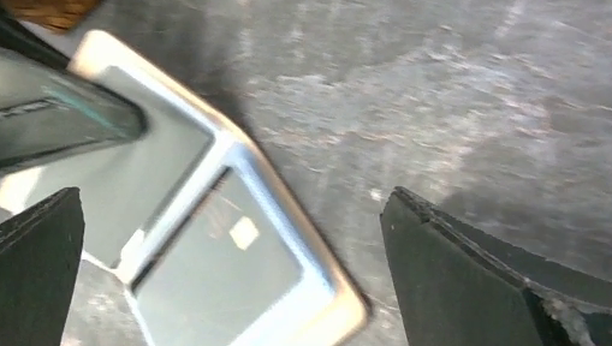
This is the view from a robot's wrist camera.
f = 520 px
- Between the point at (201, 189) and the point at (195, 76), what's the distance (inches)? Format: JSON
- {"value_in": 2.2}
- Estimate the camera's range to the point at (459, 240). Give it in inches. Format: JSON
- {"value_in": 4.3}
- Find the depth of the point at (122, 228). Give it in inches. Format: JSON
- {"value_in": 9.0}
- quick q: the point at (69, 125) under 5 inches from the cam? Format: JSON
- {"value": false}
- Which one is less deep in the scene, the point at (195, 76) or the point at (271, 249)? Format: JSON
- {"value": "point at (271, 249)"}
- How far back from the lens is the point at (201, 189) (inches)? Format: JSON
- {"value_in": 8.4}
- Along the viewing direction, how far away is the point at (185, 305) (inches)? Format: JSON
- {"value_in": 8.5}
